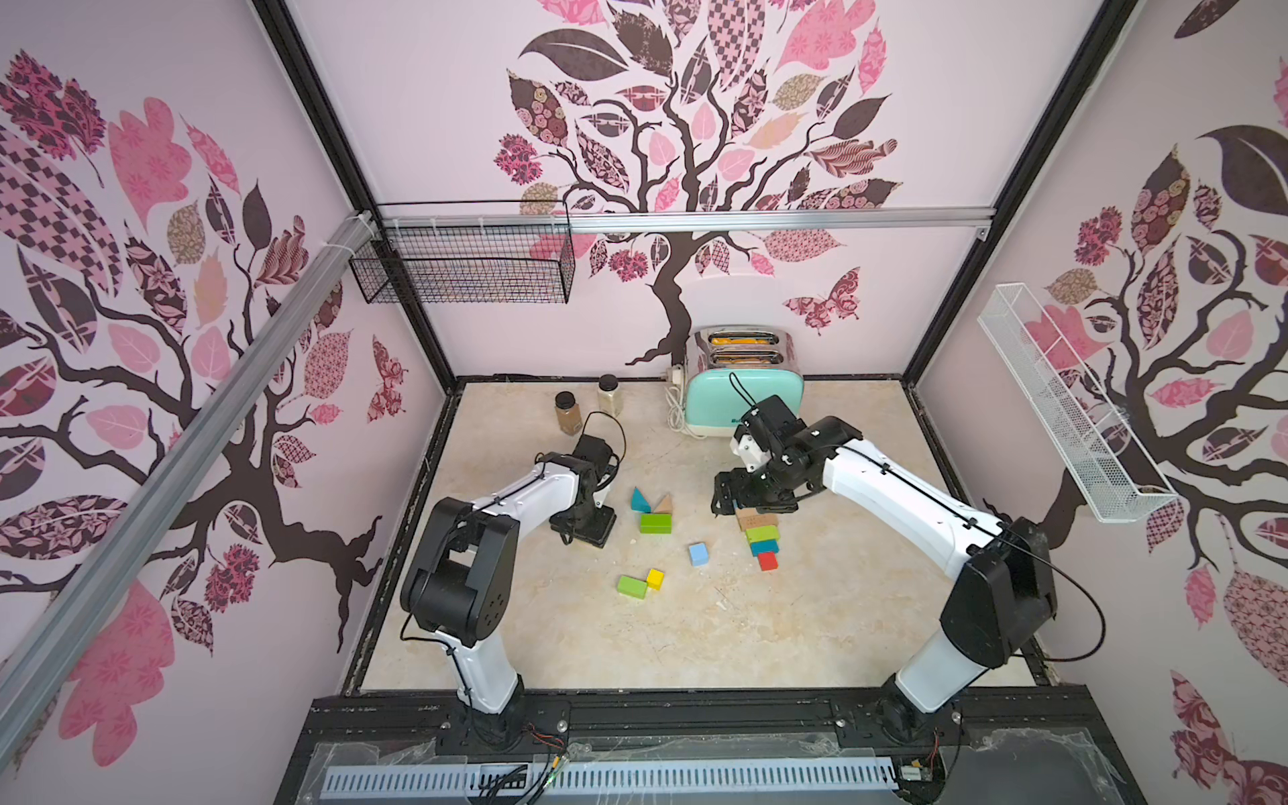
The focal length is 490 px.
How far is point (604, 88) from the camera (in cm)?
79.1
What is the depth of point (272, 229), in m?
0.712
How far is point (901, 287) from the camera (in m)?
1.097
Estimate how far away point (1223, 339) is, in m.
0.584
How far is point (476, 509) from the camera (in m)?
0.528
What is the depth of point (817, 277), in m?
1.072
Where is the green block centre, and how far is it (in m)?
(636, 588), 0.886 m
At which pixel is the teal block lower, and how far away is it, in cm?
(757, 548), 94.5 cm
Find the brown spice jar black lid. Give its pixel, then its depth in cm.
(570, 418), 108.1 cm
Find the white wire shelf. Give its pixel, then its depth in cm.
(1121, 485), 66.0 cm
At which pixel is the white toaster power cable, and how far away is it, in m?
(674, 388), 1.101 m
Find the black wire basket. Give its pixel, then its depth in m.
(390, 267), 0.985 m
